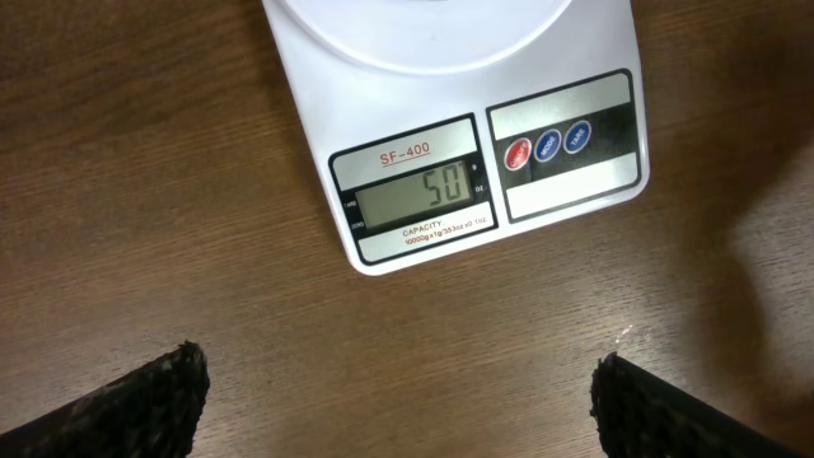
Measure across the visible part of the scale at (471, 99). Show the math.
Real span: about 15.3 cm
Opposite edges: (308, 141), (637, 45)
Apparent span = sqrt((637 - 308)^2 + (141 - 45)^2) = 343 px
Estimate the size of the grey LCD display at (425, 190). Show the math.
Real span: about 5.1 cm
Opposite edges: (361, 209), (467, 179)
Apparent span = sqrt((467 - 361)^2 + (209 - 179)^2) = 110 px
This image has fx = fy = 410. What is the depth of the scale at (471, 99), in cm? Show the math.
Depth = focal length * real span / apparent span = 410 * 15.3 / 343 = 18.3 cm
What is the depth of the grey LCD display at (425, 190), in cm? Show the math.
Depth = focal length * real span / apparent span = 410 * 5.1 / 110 = 19.0 cm
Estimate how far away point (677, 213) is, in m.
0.221
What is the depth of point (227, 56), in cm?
19.4
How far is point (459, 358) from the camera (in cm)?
22.8
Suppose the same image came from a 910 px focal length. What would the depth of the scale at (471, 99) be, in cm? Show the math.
Depth = focal length * real span / apparent span = 910 * 15.3 / 343 = 40.6 cm
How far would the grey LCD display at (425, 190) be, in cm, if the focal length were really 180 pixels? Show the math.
Depth = focal length * real span / apparent span = 180 * 5.1 / 110 = 8.3 cm
